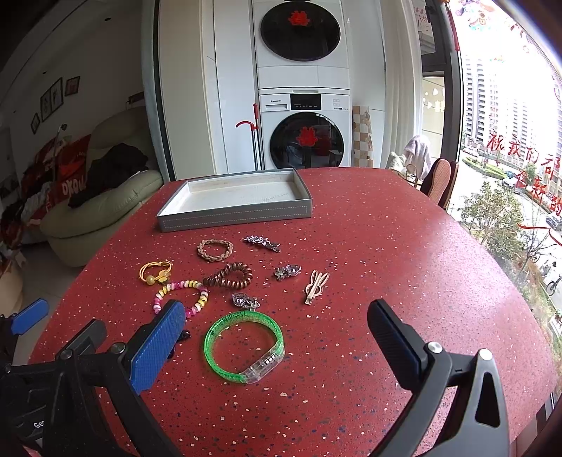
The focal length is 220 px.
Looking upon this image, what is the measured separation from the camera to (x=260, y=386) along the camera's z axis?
0.154 metres

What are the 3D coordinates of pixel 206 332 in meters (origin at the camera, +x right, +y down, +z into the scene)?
(-0.071, 0.096, 0.202)

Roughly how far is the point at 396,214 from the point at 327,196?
158 mm

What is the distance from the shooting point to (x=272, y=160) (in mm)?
1381

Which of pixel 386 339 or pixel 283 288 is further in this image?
pixel 283 288

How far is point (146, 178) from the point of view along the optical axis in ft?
3.298

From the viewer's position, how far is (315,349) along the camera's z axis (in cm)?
18.1

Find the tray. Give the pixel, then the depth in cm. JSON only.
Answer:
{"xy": [235, 213], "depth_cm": 36.8}

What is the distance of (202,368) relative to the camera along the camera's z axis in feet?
0.551

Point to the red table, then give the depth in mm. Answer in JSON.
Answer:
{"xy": [351, 246], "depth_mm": 308}

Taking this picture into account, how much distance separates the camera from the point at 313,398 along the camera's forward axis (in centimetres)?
14.1

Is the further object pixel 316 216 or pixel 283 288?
pixel 316 216

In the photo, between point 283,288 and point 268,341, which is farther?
point 283,288

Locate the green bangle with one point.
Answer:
(244, 346)

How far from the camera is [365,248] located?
30.2 centimetres

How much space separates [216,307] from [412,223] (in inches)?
14.27

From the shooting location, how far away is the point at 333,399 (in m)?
0.138

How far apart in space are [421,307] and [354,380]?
0.397 ft

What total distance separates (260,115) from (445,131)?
1.129 m

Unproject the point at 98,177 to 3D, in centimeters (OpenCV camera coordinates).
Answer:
(-110.9, -39.3, 97.4)
